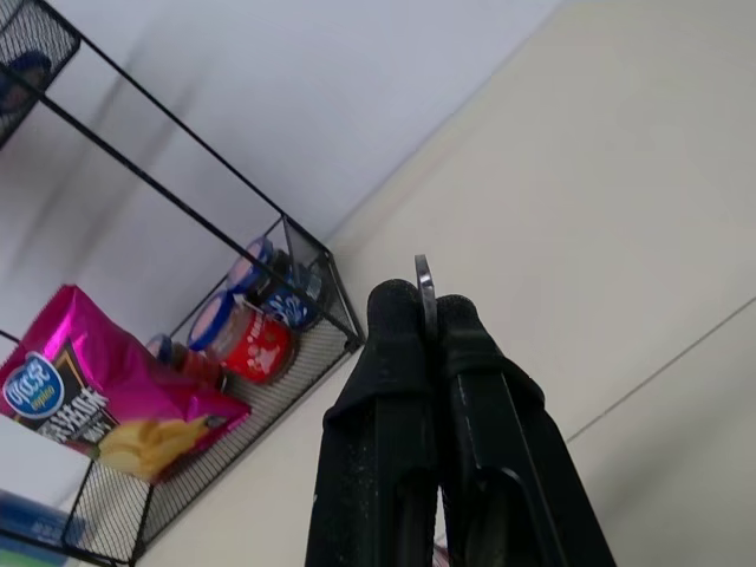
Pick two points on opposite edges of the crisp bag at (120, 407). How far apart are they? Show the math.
Actual span ≈ 16.7 cm
Opposite edges: (23, 339), (184, 452)
Span in pixels = sqrt((184 - 23)^2 + (452 - 339)^2) = 197 px
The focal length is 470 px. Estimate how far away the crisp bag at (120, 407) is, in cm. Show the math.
Depth = focal length * actual span / span in pixels = 470 * 16.7 / 197 = 39.8 cm
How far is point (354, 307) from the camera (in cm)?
41.8
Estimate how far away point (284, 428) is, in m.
0.381
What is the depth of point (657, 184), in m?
0.256
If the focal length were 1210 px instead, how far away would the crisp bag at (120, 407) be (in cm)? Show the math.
Depth = focal length * actual span / span in pixels = 1210 * 16.7 / 197 = 102.6 cm
